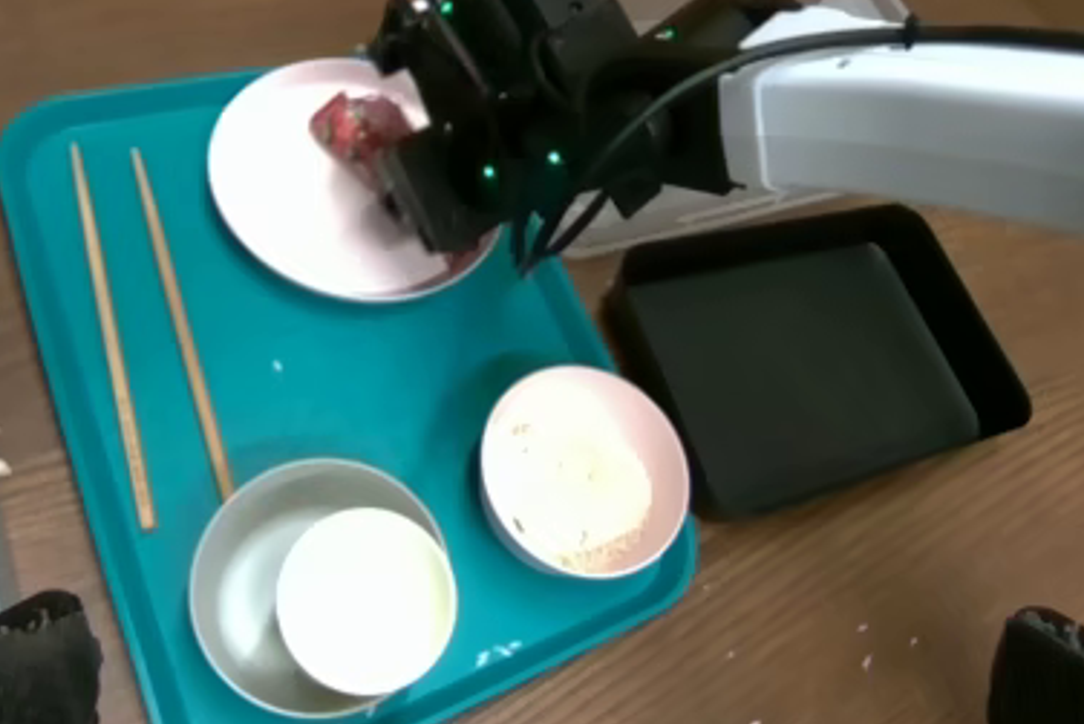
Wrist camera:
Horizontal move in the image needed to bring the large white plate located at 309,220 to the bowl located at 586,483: right.
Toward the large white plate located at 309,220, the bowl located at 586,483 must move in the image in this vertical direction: up.
